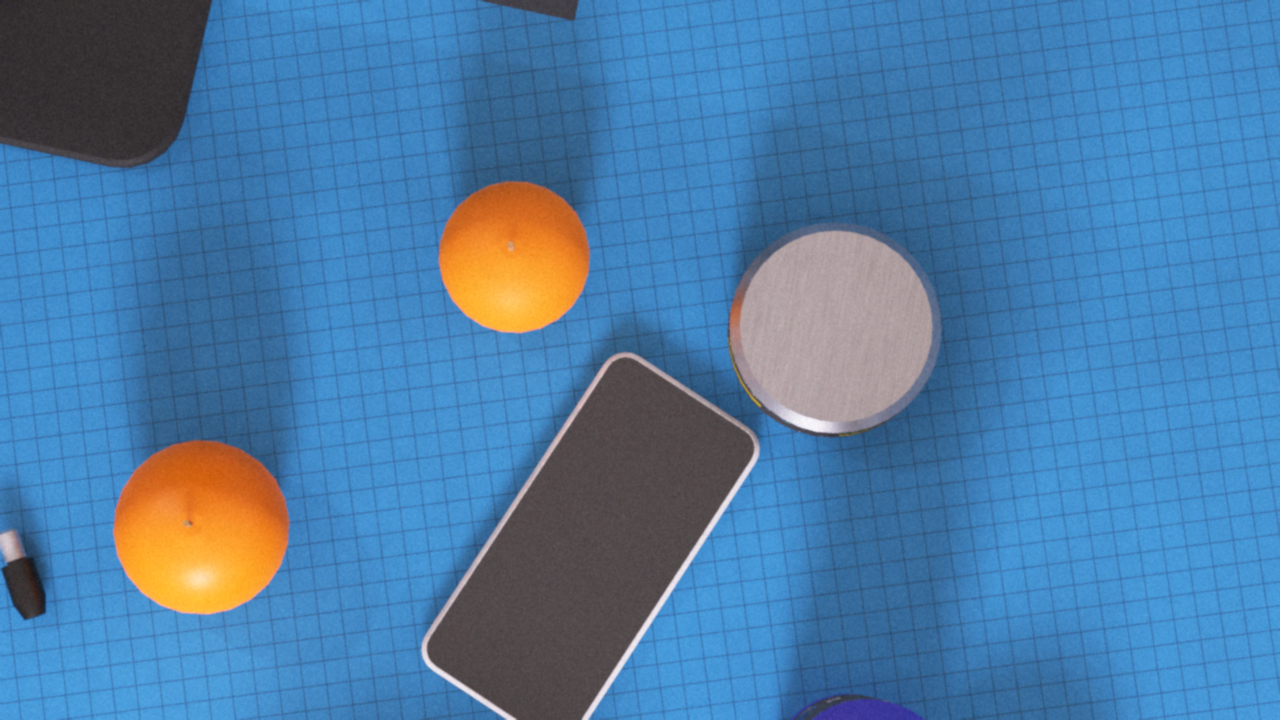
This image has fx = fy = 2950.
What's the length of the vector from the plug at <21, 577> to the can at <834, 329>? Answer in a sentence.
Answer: The distance is about 0.342 m.
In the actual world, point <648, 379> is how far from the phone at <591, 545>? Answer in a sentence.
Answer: I'd say 0.071 m.
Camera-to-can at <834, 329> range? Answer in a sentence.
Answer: I'd estimate 1.178 m.
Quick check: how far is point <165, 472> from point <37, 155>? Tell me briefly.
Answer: Looks like 0.159 m.
